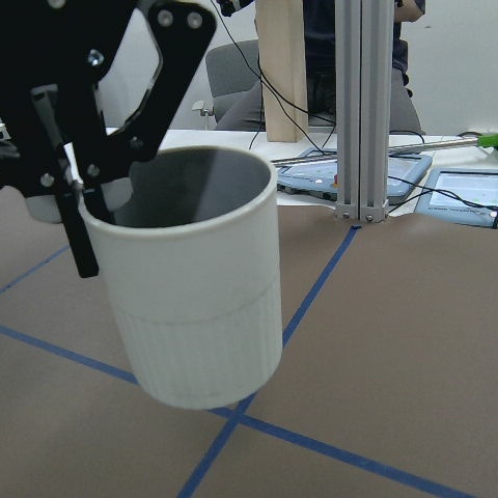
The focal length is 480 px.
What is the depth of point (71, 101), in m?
0.173
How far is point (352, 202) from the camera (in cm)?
66.6
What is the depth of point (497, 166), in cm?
101.2
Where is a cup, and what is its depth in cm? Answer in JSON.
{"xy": [188, 253], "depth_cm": 19.2}
